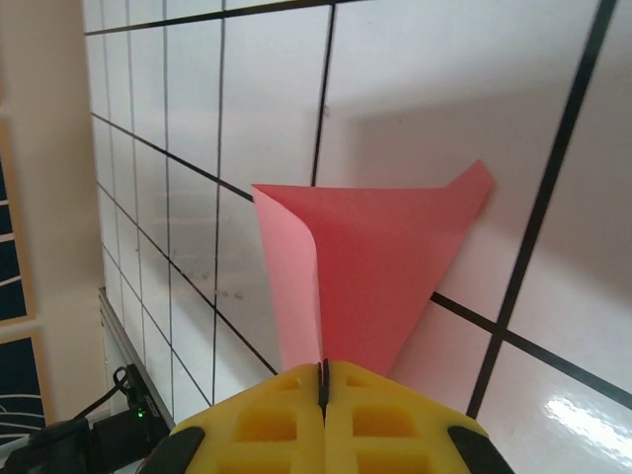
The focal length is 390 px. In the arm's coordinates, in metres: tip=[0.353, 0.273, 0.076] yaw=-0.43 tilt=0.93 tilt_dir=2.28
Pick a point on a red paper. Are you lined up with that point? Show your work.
Red paper: pixel (375, 267)
Spot straight below the gripper: (467, 325)
Error right in the picture: about -0.018 m
Error up in the picture: about 0.022 m
Picture right, in the arm's axes = (cos(yaw), sin(yaw)) = (cos(-0.43), sin(-0.43)) = (0.909, -0.417)
Picture up, in the arm's axes = (-sin(yaw), cos(yaw)) = (0.417, 0.909)
Move = error right * picture right + error up * picture up = -0.018 * (0.909, -0.417) + 0.022 * (0.417, 0.909) = (-0.007, 0.028) m
New position = tip + move = (0.353, 0.273) + (-0.007, 0.028) = (0.346, 0.301) m
Distance to move = sqrt((-0.007)^2 + 0.028^2) = 0.029 m
Lined up (within 0.02 m)? 0.029 >= 0.02, so no
